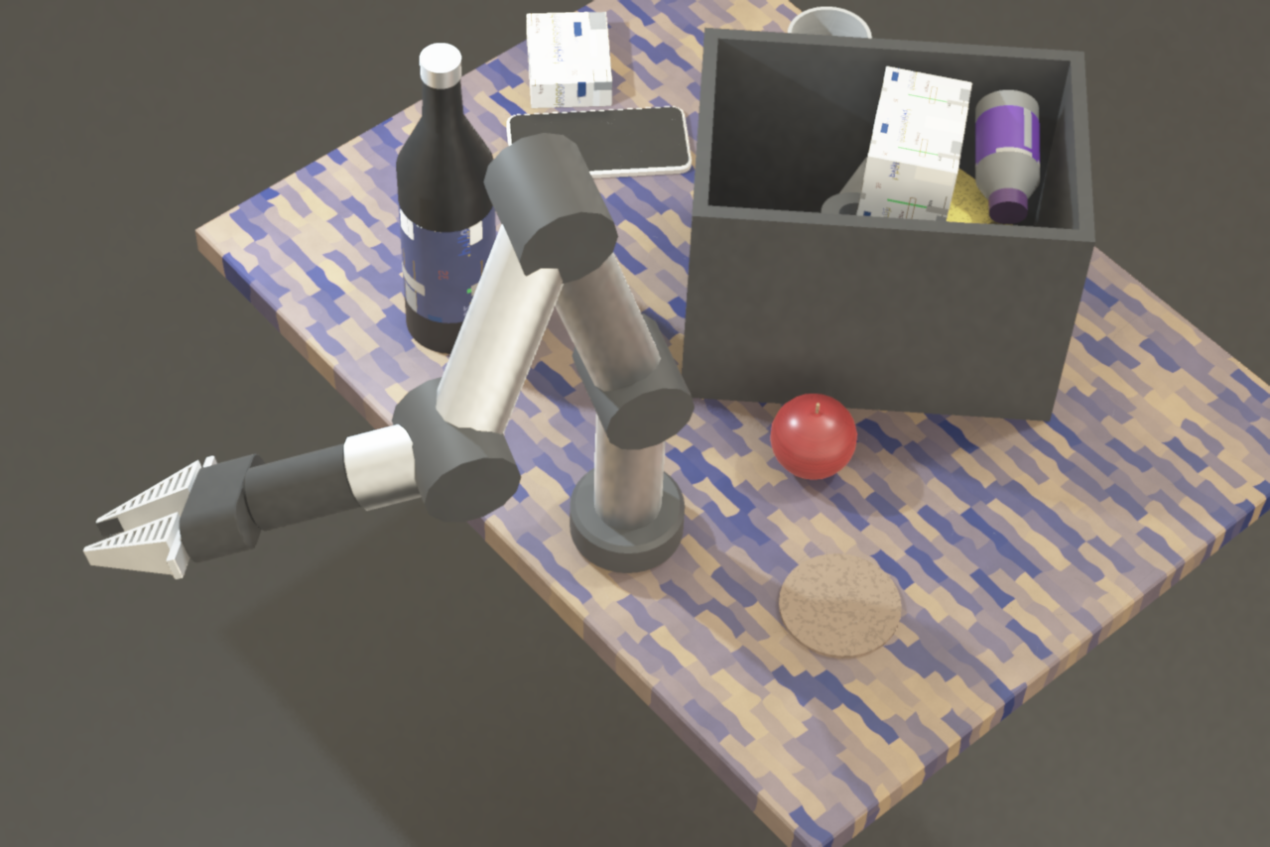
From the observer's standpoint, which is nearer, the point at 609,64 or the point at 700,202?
the point at 700,202

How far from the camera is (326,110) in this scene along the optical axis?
3337mm

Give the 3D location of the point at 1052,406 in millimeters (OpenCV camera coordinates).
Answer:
(335, -14, 2111)

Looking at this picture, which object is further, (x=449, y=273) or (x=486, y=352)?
(x=449, y=273)

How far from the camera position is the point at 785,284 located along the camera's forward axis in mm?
2012

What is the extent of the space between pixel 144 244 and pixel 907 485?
1400mm

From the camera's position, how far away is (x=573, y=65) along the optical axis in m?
2.31

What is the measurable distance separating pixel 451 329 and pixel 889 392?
35.7cm

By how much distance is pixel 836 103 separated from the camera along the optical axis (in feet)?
6.96

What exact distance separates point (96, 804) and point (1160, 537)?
47.89 inches

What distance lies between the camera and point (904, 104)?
202.9 centimetres

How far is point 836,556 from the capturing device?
2.04 m

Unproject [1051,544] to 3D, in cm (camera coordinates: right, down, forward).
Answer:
(32.5, 9.4, 205.4)

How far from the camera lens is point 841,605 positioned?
2.01 metres

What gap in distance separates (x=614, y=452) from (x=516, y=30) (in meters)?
1.60

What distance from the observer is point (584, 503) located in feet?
6.63

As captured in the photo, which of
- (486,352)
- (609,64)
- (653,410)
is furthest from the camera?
(609,64)

